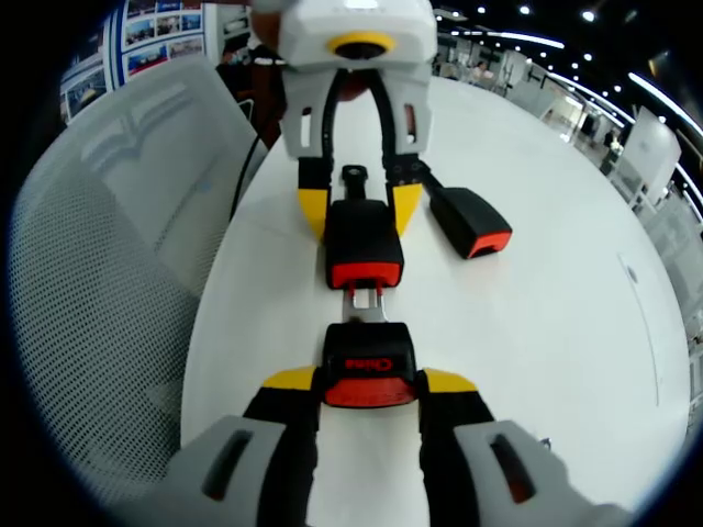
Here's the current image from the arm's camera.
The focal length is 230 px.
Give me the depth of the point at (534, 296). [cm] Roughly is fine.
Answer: Around 17cm.
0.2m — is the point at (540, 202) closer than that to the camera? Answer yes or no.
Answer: No.
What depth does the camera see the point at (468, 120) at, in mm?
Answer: Around 452mm.
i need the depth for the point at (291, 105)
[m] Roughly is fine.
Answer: Around 0.11m.
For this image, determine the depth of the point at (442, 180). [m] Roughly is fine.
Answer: Around 0.25m.
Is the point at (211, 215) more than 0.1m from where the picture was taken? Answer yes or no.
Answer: Yes.
